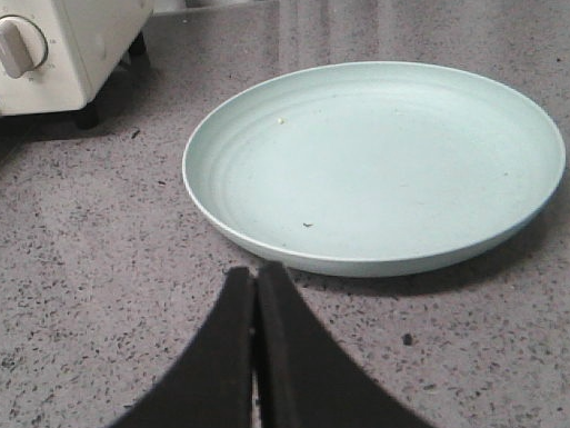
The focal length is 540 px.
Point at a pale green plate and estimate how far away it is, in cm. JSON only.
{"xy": [375, 168], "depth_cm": 31.4}
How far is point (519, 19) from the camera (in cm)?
48.3
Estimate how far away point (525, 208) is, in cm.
25.0
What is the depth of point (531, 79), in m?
0.387
